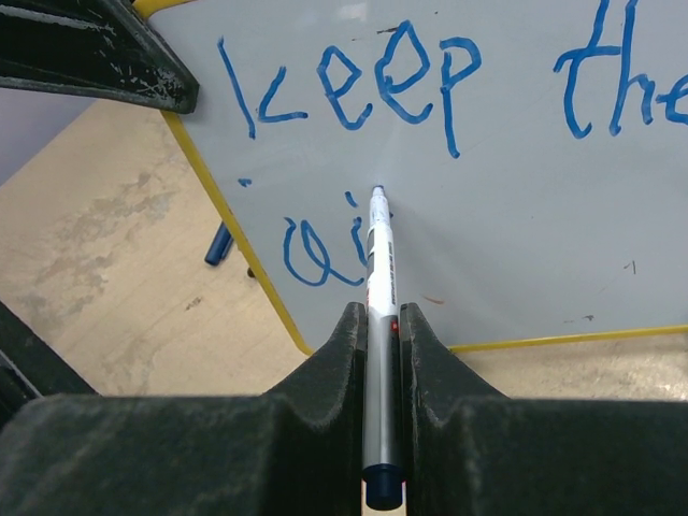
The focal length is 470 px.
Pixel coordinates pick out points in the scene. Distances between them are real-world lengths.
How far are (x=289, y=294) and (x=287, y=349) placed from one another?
8.6 centimetres

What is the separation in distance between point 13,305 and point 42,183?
158 mm

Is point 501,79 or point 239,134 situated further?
point 239,134

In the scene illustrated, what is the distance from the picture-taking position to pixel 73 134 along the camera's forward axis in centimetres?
57.6

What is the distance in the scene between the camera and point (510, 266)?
0.216m

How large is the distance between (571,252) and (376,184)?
0.309 feet

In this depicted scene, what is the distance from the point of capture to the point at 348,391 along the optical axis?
84mm

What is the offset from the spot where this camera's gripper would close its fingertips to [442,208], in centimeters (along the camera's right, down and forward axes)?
(3.0, -5.0, 5.5)

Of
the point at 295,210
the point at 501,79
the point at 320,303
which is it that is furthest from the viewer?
the point at 320,303

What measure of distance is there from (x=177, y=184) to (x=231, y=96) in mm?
300

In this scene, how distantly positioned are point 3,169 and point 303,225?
0.535 m

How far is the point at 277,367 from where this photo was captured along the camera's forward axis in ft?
1.063

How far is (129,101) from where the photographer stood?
18.0 cm

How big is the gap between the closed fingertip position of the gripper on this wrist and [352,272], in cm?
9.3

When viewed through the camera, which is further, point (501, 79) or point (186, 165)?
point (186, 165)

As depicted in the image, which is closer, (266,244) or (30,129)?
(266,244)

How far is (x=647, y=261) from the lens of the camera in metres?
0.199

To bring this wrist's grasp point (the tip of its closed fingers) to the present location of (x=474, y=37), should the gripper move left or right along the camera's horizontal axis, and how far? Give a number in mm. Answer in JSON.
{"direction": "right", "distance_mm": 31}

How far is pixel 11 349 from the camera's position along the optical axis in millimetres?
421

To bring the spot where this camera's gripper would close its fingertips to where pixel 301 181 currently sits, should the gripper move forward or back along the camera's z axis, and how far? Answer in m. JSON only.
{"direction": "forward", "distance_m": 0.060}

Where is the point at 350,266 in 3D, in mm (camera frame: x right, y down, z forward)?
(4, 4, 235)

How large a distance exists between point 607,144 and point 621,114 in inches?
0.48

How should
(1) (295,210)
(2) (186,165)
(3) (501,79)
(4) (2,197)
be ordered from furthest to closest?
(4) (2,197)
(2) (186,165)
(1) (295,210)
(3) (501,79)

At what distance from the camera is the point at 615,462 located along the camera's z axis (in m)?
0.030

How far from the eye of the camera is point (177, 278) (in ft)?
1.309

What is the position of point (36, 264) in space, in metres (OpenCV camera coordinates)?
(-0.289, 0.007, 0.467)

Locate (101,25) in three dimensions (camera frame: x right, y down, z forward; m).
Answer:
(-0.080, -0.077, 0.162)
